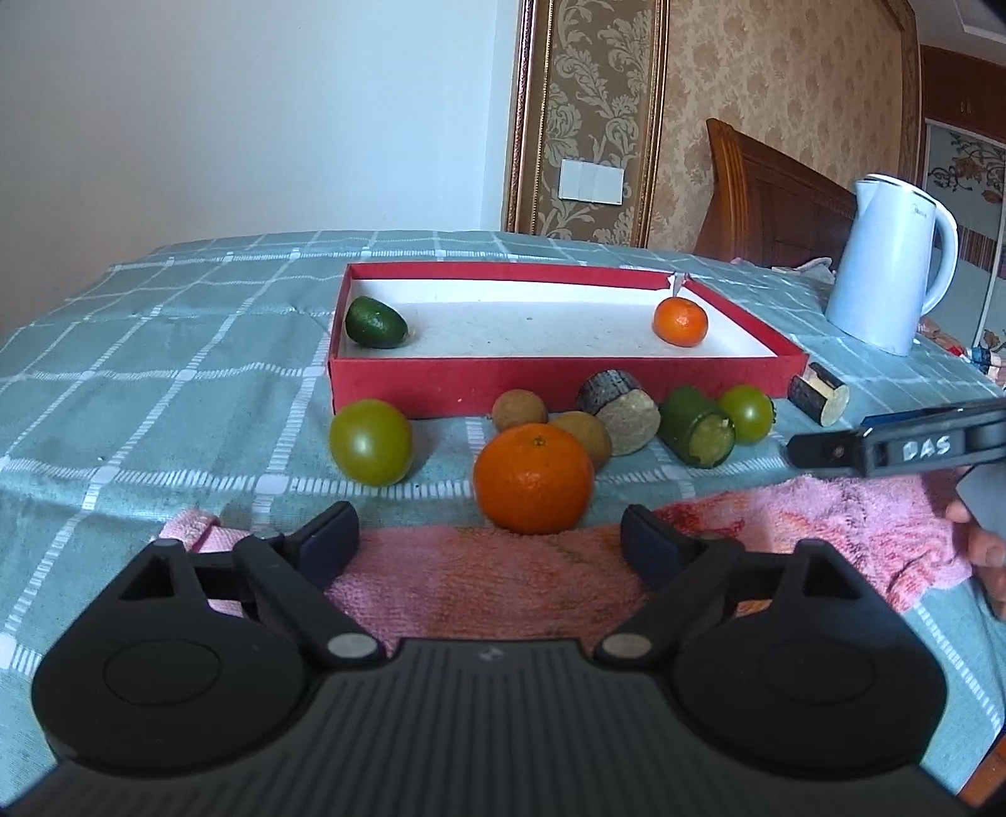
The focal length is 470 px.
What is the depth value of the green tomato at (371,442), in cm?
About 17cm.
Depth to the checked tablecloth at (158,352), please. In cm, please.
About 27cm.
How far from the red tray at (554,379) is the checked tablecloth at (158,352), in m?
About 0.28m.
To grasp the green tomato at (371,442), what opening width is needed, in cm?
About 3cm.
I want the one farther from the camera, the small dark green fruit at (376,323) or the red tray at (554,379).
The small dark green fruit.
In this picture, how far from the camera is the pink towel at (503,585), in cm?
About 13cm.
